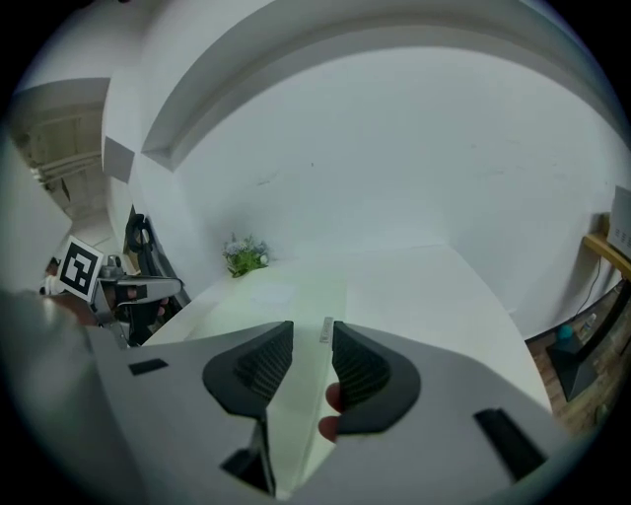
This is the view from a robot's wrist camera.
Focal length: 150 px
<question>From where the camera stands, is pixel x=370, y=205 or pixel x=273, y=241 closer?</question>
<answer>Pixel x=370, y=205</answer>
<question>How far away does pixel x=427, y=219 sit from the point where this was shot? In cm, please.</question>
<answer>34.0 centimeters</answer>
<question>Depth estimate for pixel x=391, y=252, please. In cm, please.</question>
<answer>39.7 centimeters</answer>
<question>I'd like the distance from the camera to pixel x=332, y=238. In cm, please.</question>
<answer>45.1 centimeters</answer>
